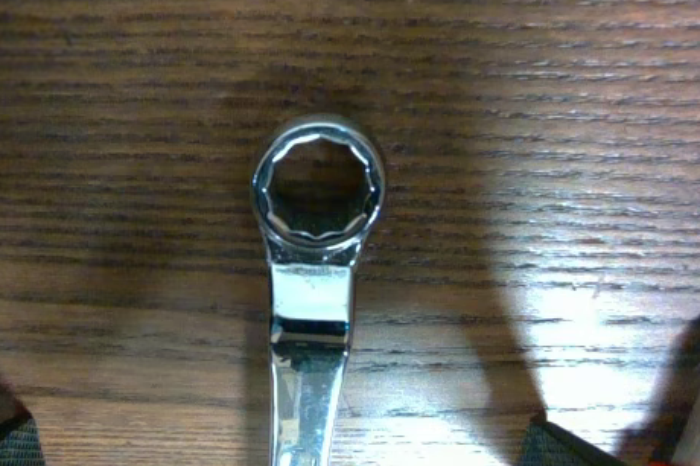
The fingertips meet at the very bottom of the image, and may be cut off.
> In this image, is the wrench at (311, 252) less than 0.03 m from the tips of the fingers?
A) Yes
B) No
B
